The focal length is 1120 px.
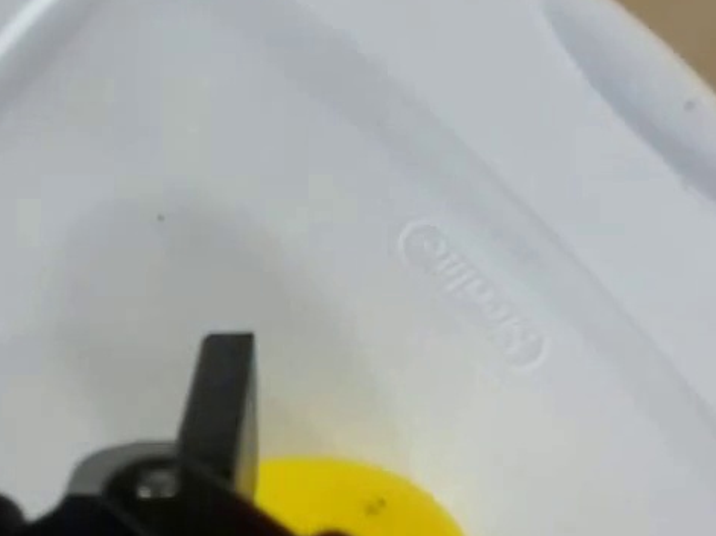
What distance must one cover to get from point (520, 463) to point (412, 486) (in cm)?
3.2

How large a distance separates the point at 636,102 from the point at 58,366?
0.440ft

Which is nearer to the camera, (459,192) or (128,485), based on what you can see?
(128,485)

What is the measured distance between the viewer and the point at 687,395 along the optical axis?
23.4 cm

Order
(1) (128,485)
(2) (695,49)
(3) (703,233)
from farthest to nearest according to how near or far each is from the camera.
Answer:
(2) (695,49) > (3) (703,233) > (1) (128,485)

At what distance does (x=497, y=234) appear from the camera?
231 mm

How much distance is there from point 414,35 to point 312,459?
8.8cm

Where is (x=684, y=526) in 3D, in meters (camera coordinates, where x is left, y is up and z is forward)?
(-0.070, -0.055, 0.239)

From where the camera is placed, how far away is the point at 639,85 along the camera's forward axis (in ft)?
0.76

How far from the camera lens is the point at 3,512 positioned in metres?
0.11

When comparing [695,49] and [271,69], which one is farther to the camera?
[695,49]

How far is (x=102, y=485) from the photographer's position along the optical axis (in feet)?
0.38

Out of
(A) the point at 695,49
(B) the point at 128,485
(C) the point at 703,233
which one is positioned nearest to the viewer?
(B) the point at 128,485

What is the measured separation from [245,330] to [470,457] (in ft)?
0.18

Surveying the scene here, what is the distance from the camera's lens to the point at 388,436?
0.24 metres

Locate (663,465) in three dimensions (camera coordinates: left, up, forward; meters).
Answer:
(-0.065, -0.042, 0.237)

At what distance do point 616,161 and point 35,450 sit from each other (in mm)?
137

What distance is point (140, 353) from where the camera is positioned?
238mm

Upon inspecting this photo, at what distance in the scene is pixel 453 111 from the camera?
22.5cm

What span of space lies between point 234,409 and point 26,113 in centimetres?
12.3

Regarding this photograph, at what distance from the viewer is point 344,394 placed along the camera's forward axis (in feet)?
0.78

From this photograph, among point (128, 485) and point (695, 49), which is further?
point (695, 49)

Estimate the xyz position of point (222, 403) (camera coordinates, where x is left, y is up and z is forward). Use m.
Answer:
(0.016, -0.016, 0.134)
